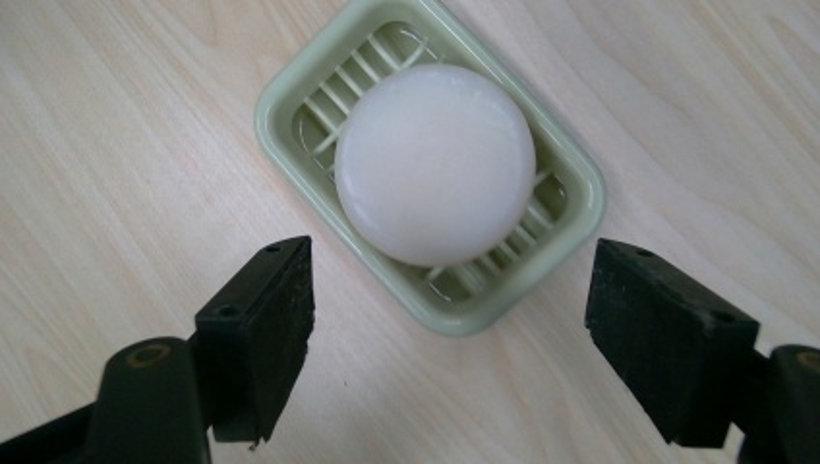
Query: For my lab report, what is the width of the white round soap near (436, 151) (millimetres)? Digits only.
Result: 62
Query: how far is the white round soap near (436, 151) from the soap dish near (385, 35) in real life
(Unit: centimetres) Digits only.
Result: 6
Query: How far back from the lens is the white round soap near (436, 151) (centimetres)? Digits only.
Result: 13
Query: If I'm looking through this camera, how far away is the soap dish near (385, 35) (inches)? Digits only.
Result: 6
